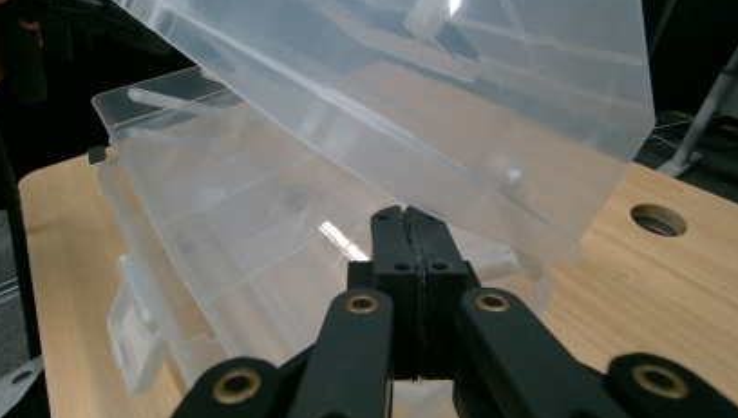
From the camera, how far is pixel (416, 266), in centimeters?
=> about 8.3 centimeters
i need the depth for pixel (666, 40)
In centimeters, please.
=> about 168.7 centimeters
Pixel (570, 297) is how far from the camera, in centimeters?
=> about 32.4 centimeters
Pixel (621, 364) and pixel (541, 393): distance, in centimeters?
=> about 1.5 centimeters
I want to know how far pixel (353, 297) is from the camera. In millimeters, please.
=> about 72 millimeters
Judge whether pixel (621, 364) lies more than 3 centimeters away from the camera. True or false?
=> true
